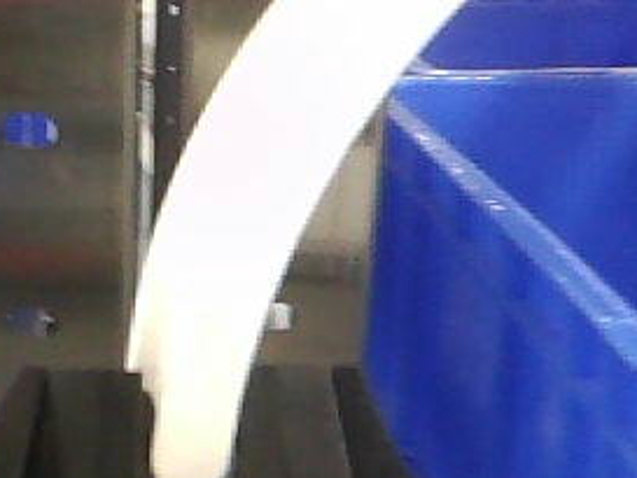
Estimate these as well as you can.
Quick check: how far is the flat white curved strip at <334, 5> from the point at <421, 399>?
Around 433 mm
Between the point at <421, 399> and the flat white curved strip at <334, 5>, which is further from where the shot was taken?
The point at <421, 399>
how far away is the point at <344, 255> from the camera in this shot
Around 343 mm
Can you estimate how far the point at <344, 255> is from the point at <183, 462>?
Around 241 mm
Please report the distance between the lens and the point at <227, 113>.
Around 108 mm
